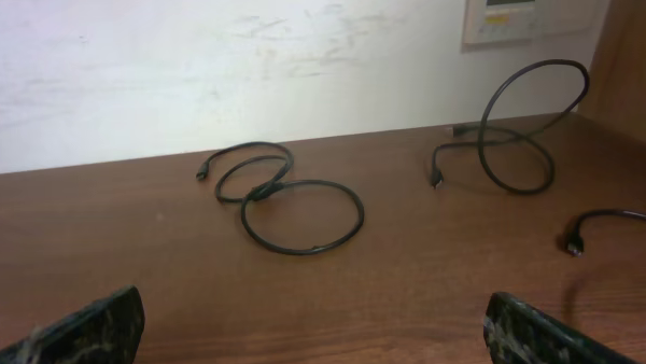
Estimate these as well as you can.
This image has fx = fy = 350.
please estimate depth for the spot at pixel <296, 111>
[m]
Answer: about 0.605 metres
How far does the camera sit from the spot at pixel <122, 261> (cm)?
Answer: about 37.6 centimetres
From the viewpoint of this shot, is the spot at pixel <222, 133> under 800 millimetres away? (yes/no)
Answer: yes
